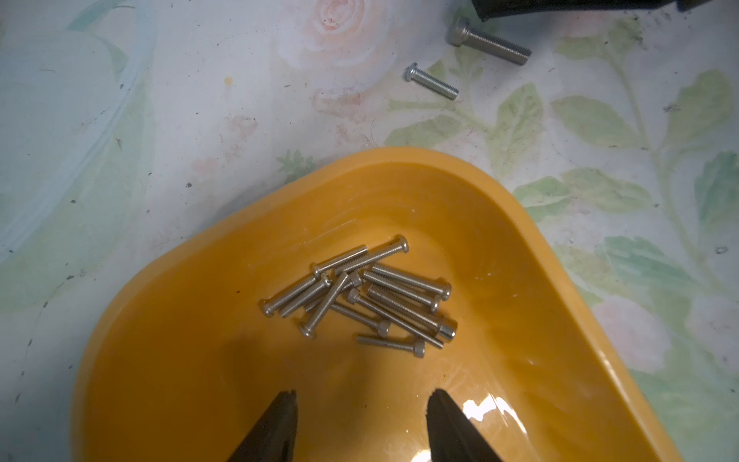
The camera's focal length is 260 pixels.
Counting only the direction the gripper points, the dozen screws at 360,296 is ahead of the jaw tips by 53 mm.
